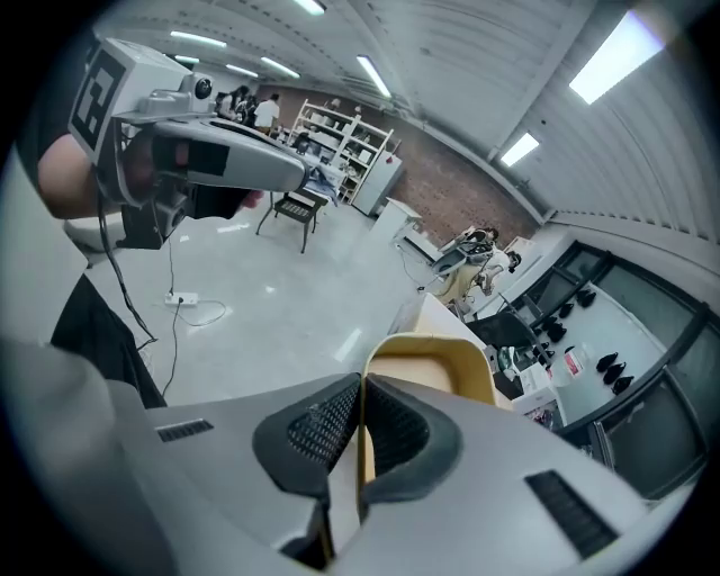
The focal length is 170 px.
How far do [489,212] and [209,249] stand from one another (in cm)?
641.6

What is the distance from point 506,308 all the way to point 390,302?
3.03 m

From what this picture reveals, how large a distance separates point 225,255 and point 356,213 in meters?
4.06

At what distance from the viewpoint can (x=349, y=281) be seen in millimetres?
2445

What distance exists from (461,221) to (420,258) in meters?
1.78

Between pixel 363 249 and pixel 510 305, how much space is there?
10.264 feet

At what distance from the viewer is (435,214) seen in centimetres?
490.2

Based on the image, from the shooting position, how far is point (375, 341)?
1.92 m

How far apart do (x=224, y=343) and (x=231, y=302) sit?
1.342 feet

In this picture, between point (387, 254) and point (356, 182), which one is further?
point (356, 182)

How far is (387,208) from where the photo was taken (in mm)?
3855

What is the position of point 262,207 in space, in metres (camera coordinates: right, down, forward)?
(-1.746, -1.442, 2.568)

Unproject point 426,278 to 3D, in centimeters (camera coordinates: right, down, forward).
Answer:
(166.0, -29.7, 424.3)

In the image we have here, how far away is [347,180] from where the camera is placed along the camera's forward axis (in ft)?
16.47

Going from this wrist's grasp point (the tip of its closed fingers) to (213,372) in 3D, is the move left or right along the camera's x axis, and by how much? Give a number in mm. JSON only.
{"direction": "left", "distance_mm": 1051}

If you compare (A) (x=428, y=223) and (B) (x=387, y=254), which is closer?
(B) (x=387, y=254)

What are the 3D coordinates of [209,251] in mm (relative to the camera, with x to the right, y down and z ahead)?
(-1700, -429, 1503)

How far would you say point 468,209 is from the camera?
4.43m

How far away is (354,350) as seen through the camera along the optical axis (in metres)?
1.70

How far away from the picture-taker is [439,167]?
169.21 inches

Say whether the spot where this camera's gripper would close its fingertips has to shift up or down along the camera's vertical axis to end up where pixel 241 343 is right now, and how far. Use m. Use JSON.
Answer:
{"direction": "down", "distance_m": 0.376}

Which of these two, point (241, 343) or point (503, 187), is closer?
point (241, 343)

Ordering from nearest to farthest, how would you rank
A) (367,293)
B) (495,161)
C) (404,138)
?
(367,293)
(495,161)
(404,138)

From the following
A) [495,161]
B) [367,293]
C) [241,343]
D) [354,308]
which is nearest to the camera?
[241,343]

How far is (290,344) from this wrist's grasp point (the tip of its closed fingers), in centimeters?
148.8

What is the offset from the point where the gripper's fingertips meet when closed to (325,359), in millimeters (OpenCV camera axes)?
(-327, 577, 1358)

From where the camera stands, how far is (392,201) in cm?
375.7
